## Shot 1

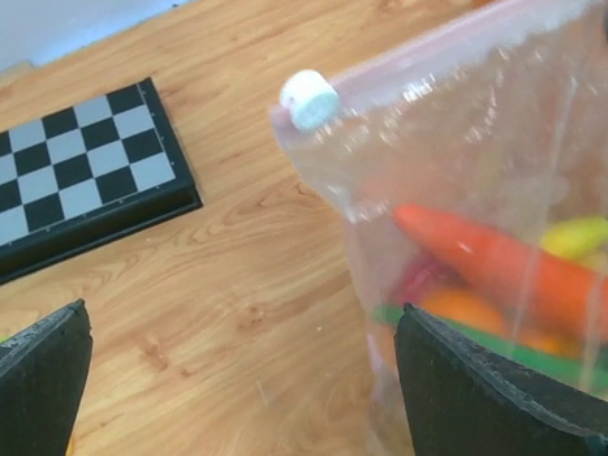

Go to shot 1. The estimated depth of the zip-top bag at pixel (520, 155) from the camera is twenty-two centimetres.
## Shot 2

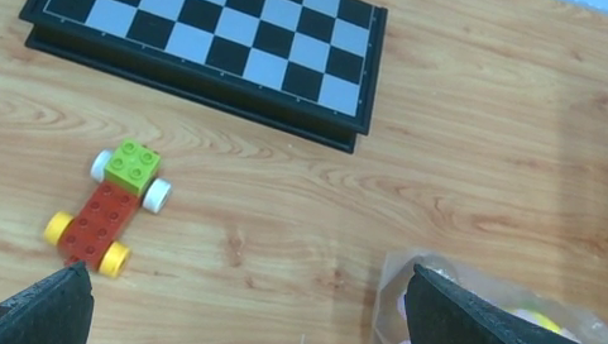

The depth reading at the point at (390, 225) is fifty-one centimetres.
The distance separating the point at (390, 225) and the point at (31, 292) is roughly forty-two centimetres.
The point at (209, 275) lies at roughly forty-three centimetres from the camera.
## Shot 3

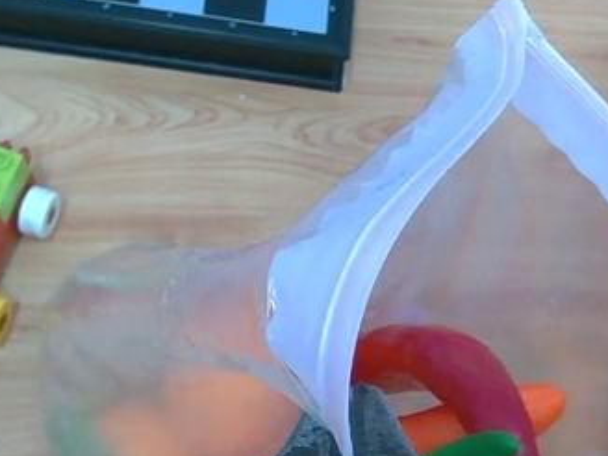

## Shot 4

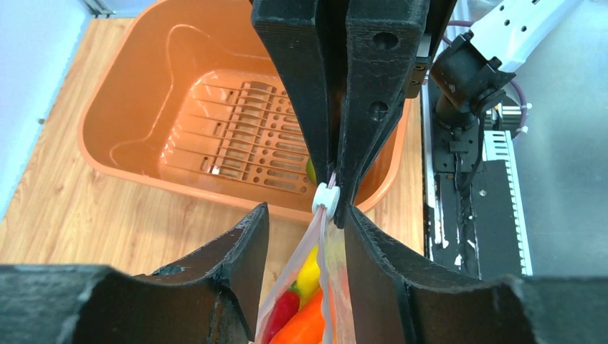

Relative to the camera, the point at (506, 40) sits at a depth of thirty-three centimetres.
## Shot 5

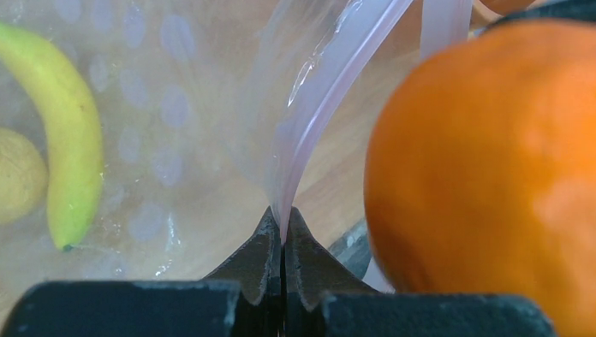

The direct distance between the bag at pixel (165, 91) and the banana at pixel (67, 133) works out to nine centimetres.
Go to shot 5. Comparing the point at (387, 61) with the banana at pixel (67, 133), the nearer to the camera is the banana at pixel (67, 133).
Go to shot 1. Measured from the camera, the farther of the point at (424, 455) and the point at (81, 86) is the point at (81, 86).
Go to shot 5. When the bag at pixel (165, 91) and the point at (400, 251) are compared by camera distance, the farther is the bag at pixel (165, 91).
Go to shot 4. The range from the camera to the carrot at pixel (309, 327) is twenty-nine centimetres.
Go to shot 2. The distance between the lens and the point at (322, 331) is forty-four centimetres.
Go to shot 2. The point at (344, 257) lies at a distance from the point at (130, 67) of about twenty-five centimetres.
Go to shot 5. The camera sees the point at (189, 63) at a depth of thirty-four centimetres.
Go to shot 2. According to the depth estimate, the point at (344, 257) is forty-eight centimetres from the camera.
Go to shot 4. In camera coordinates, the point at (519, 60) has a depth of thirty-four centimetres.
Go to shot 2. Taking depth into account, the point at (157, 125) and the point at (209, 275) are fourteen centimetres apart.
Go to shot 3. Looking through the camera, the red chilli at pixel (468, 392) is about nineteen centimetres away.
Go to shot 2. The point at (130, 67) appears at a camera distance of forty-eight centimetres.
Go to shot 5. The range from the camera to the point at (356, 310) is three centimetres.
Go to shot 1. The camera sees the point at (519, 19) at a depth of nineteen centimetres.
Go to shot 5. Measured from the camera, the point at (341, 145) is forty-three centimetres away.
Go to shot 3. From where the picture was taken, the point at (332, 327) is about thirteen centimetres away.
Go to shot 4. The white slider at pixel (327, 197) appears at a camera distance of fifteen centimetres.
